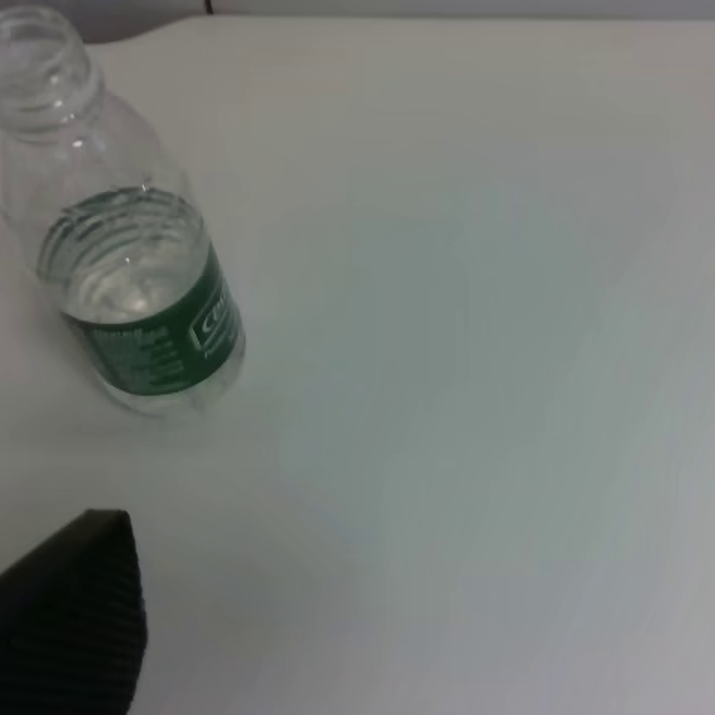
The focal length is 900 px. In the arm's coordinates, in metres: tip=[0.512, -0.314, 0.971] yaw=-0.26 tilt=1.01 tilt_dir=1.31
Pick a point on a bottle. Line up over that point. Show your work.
Bottle: at (132, 293)
Spot straight below the gripper: below the picture
Offset right in the picture: about -0.105 m
Offset up in the picture: about 0.148 m
Picture right, in the arm's axes = (cos(yaw), sin(yaw)) = (cos(-0.26), sin(-0.26)) = (0.966, -0.257)
Picture up, in the arm's axes = (-sin(yaw), cos(yaw)) = (0.257, 0.966)
Move = offset right * picture right + offset up * picture up = -0.105 * (0.966, -0.257) + 0.148 * (0.257, 0.966) = (-0.063, 0.170) m
New position = tip + move = (0.512, -0.314) + (-0.063, 0.170) = (0.449, -0.144) m
Distance to move = sqrt((-0.063)^2 + 0.170^2) = 0.181 m
Lined up before moving (within 0.02 m)? 0.181 >= 0.02, so no
